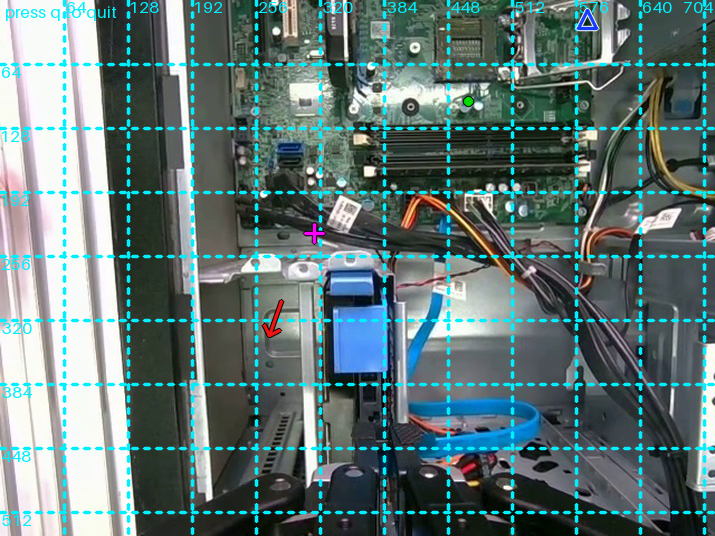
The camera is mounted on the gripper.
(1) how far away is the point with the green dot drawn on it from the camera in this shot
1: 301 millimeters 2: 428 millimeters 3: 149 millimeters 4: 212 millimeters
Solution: 1
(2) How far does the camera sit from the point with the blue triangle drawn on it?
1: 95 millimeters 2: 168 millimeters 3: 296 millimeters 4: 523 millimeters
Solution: 3
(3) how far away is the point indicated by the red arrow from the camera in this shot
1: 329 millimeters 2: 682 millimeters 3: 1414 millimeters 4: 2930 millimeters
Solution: 1
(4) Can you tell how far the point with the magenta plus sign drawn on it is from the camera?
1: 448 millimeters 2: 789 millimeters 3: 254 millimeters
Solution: 3
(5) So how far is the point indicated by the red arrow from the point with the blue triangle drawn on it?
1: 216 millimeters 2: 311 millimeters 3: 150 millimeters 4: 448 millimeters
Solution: 2
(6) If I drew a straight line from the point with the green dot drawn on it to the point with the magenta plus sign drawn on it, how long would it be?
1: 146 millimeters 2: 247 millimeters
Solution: 1
